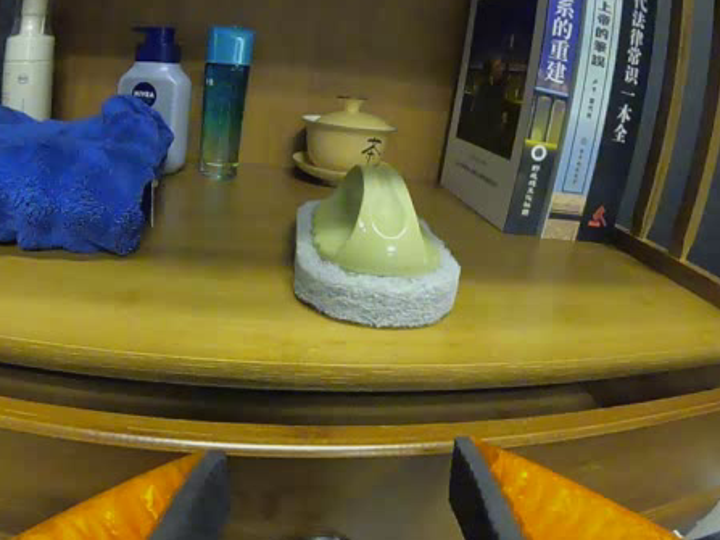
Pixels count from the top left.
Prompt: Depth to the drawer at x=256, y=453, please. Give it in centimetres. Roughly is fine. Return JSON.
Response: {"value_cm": 13}

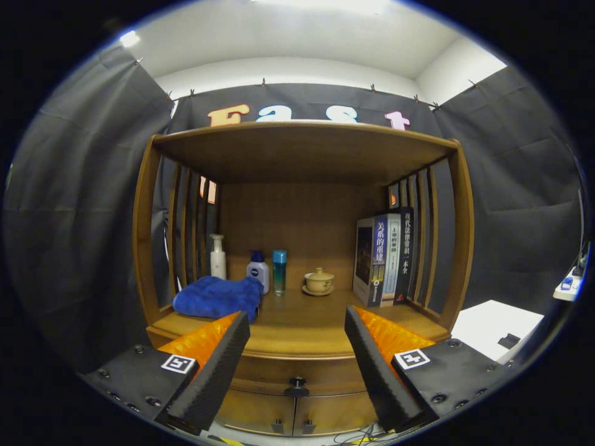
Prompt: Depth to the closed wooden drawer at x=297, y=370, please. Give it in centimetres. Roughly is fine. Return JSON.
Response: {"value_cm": 24}

